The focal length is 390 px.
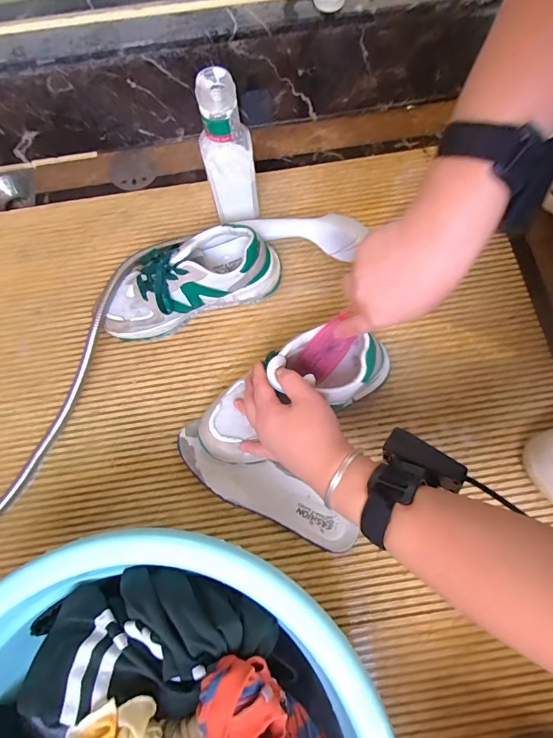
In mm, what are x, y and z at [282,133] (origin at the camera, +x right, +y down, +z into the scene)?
(9, -384, 640)

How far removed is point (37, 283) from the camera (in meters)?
0.553

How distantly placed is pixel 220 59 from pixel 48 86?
22.8 cm

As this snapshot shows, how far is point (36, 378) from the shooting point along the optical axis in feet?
1.688

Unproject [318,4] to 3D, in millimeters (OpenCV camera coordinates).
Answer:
(54, -470, 506)

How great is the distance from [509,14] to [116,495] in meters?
0.557

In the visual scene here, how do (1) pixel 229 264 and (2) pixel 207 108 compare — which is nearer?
(2) pixel 207 108

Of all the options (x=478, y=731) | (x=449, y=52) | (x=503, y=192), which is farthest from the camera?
(x=449, y=52)

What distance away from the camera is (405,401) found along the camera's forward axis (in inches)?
19.54

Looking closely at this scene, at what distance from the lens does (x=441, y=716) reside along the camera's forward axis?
40.6 centimetres

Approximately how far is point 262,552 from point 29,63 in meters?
0.657

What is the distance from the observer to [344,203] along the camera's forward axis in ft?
1.916

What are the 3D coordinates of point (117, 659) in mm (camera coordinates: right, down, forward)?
(-123, 225, 304)

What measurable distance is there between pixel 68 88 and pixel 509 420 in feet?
2.361

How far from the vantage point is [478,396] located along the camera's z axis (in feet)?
1.631

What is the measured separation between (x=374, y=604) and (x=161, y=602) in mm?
252

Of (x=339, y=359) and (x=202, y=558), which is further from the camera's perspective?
(x=339, y=359)

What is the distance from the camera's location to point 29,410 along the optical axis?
1.647ft

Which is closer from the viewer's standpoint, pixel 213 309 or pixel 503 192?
pixel 503 192

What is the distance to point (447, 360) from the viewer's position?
0.511 metres

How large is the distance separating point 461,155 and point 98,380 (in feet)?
1.516

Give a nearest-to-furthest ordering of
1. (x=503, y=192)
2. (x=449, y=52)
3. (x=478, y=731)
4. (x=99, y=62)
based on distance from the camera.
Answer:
(x=503, y=192), (x=478, y=731), (x=99, y=62), (x=449, y=52)

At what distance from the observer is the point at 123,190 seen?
604 millimetres
